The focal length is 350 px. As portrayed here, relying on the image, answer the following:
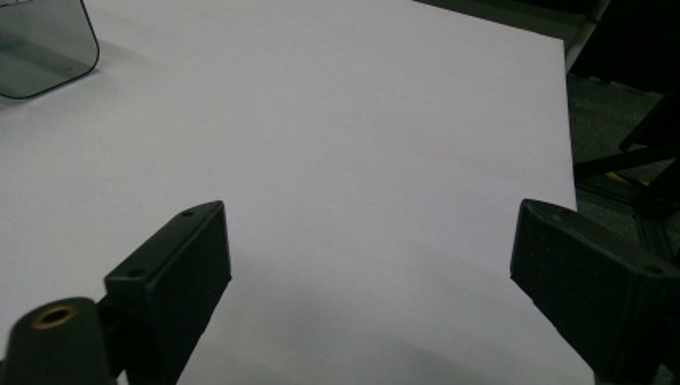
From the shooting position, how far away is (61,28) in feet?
0.61

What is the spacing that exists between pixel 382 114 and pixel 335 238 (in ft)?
0.33

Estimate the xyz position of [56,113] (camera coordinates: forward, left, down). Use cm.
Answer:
(18.2, 14.9, -4.3)

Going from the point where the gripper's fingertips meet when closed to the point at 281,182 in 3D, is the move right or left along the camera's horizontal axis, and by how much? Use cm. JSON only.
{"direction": "left", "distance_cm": 3.6}

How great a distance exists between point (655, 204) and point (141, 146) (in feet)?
4.95

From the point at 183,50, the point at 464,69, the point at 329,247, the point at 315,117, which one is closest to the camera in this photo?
the point at 329,247

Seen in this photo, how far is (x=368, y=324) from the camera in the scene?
4.77 inches

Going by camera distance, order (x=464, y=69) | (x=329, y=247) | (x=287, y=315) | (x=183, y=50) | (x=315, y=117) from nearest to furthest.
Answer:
(x=287, y=315)
(x=329, y=247)
(x=315, y=117)
(x=183, y=50)
(x=464, y=69)

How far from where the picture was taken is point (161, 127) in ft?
0.60

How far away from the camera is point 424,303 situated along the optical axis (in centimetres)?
12.9

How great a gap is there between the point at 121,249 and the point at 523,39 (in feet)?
1.25

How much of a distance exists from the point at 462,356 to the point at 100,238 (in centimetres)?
14.0

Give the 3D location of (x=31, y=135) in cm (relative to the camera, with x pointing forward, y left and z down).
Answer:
(16.8, 14.9, -2.8)

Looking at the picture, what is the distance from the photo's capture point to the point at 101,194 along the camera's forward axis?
5.81 inches

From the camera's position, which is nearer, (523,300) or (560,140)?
(523,300)

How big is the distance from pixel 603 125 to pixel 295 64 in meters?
1.79

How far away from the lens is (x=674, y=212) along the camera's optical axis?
1.13 metres

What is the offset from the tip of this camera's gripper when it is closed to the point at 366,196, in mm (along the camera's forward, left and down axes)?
(52, -4, -7)

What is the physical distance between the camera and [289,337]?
11.5 centimetres

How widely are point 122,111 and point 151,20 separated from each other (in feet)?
0.43

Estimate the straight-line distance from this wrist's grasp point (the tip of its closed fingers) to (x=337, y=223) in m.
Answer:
0.04

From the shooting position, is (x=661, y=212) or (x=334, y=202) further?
(x=661, y=212)

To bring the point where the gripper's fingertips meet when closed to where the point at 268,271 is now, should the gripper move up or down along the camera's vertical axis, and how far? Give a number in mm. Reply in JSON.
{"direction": "down", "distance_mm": 21}

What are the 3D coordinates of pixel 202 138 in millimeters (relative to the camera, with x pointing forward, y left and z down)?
(180, 70, -28)

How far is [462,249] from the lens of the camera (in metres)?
0.15

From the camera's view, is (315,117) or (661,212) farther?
(661,212)

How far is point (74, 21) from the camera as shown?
0.625ft
